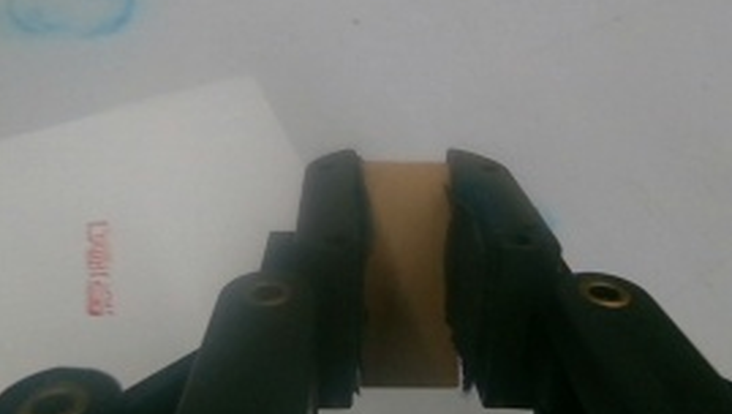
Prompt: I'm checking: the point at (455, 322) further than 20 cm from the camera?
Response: nope

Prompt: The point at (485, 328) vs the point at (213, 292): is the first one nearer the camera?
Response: yep

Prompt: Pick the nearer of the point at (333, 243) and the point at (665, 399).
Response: the point at (665, 399)

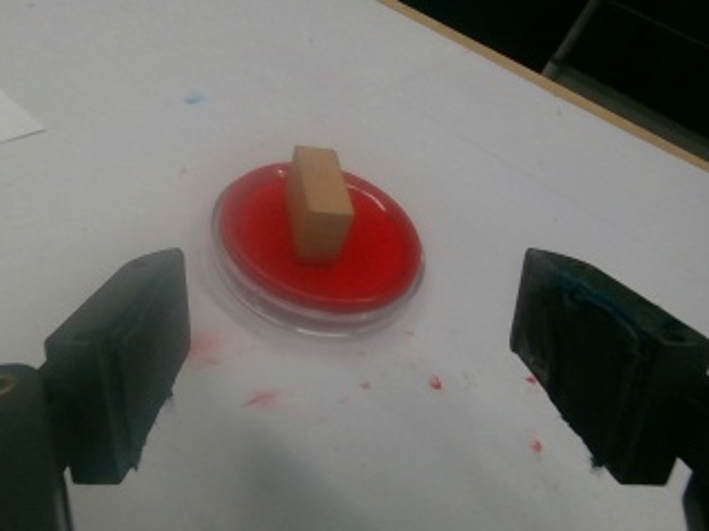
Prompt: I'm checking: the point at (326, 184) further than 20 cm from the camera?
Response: nope

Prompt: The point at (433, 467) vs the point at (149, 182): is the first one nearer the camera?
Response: yep

